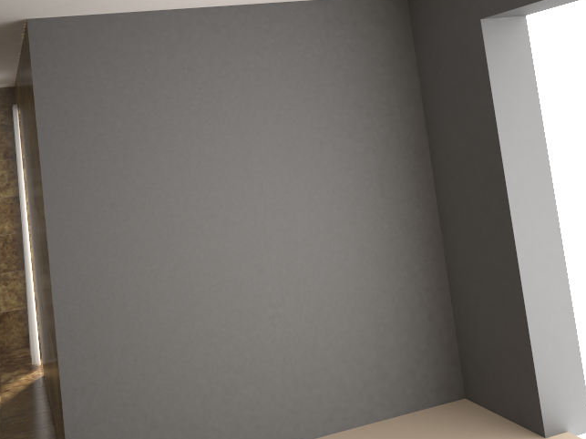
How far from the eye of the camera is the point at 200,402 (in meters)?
4.56

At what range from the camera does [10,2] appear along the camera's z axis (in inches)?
142

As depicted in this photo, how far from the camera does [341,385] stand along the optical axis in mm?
4850

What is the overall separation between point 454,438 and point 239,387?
1.18 metres

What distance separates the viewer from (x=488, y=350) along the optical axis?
4.79 metres

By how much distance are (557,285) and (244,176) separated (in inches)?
70.6

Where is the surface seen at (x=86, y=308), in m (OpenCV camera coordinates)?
(-1.09, 0.45, 4.31)

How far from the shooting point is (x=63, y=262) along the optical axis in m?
4.25

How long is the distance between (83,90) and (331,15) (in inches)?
61.4

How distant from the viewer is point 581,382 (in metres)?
4.52

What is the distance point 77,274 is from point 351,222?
1598 mm

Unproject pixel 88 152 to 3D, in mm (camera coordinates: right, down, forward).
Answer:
(-1104, -357, 4255)

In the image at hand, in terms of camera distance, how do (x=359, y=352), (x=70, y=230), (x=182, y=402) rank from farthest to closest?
(x=359, y=352) > (x=182, y=402) > (x=70, y=230)

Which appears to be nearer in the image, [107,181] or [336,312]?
[107,181]

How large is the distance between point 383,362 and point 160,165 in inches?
69.4

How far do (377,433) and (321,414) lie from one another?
12.9 inches

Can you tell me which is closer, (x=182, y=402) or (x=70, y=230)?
(x=70, y=230)

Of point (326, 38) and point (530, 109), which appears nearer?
point (530, 109)

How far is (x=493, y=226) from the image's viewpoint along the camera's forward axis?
4.49 meters

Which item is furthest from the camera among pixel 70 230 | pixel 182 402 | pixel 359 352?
pixel 359 352

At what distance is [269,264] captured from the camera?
4.66 meters

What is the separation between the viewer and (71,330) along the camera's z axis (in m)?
4.30

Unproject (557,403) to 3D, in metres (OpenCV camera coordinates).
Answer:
(1.38, 0.93, 4.46)
